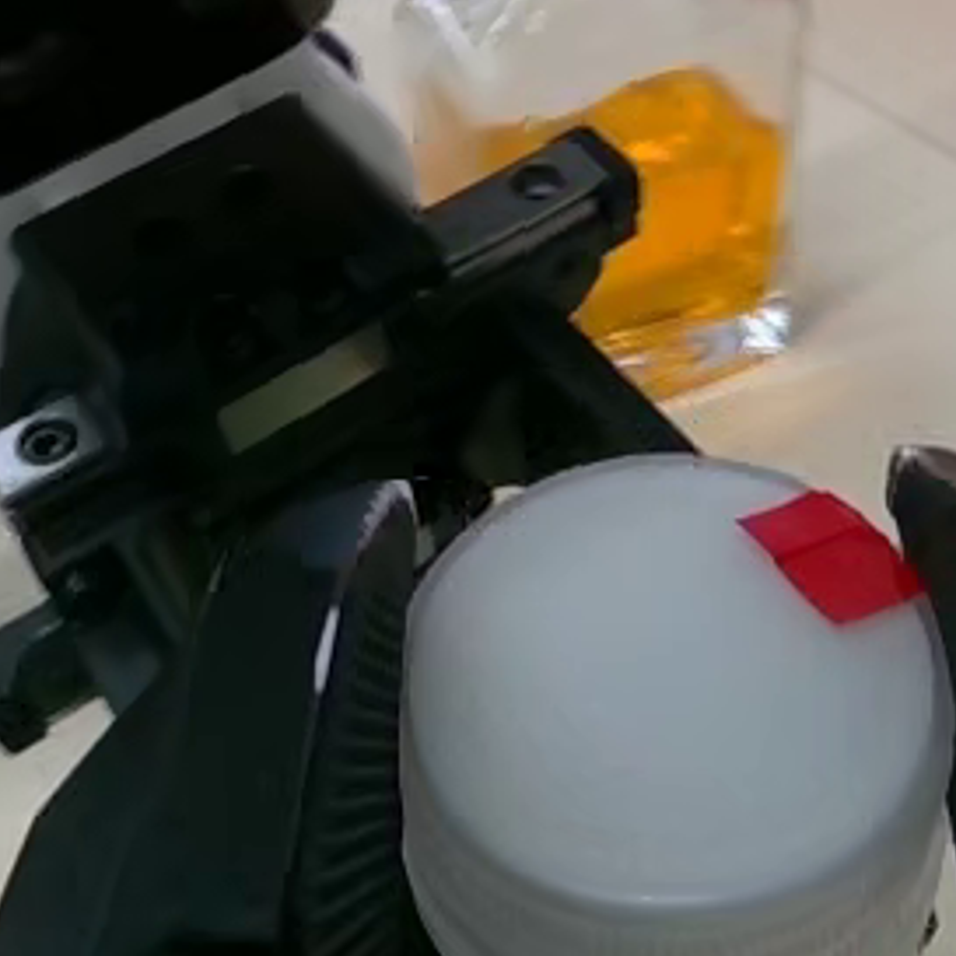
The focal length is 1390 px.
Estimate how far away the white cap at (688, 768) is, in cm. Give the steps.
Actual span ~ 3.2 cm
Edge pixels: (404, 768), (947, 768)
Span in pixels = 947 - 404 = 543 px
Distance = focal length * actual span / span in pixels = 1390 * 3.2 / 543 = 8.2 cm
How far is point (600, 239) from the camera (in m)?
0.158
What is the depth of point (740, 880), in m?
0.075
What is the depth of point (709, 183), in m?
0.347
